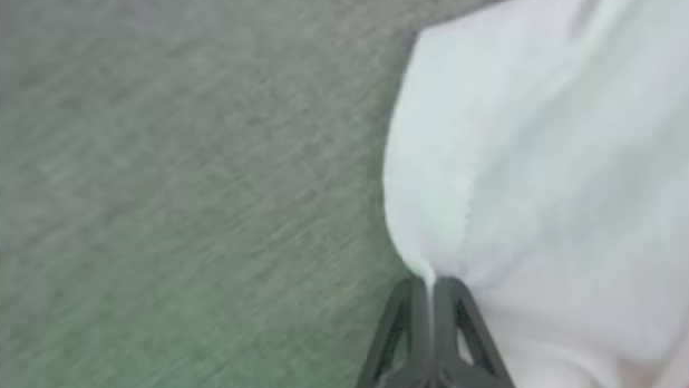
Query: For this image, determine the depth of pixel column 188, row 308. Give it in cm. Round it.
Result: 10
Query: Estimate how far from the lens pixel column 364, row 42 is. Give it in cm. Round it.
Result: 10
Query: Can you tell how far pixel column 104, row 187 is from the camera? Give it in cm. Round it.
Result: 10
